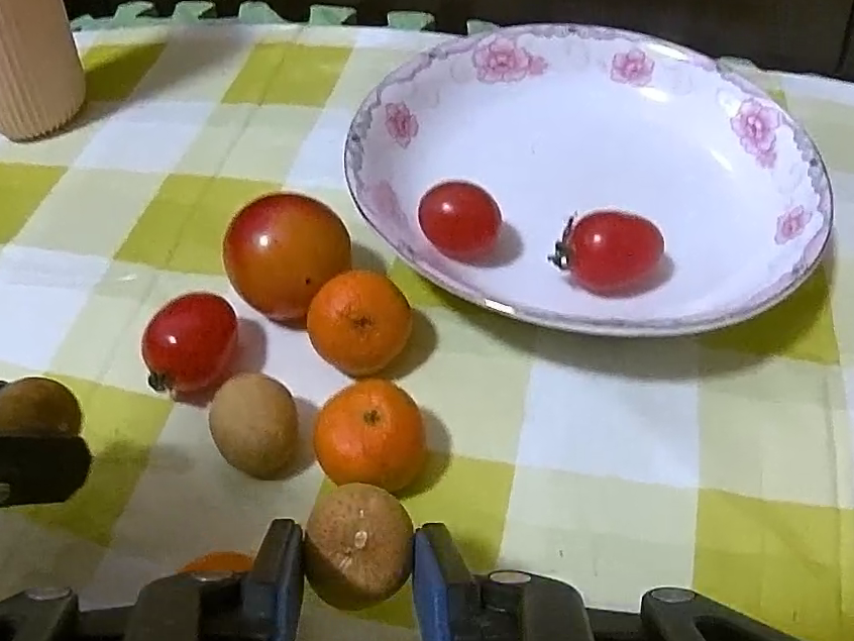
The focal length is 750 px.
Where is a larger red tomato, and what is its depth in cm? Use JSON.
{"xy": [288, 245], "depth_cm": 24.2}
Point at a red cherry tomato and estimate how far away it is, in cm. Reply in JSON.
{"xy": [187, 345], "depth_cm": 23.4}
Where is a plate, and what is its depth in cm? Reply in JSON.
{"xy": [562, 122], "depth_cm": 30.7}
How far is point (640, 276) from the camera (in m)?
0.238
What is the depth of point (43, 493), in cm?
16.5
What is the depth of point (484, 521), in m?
0.212
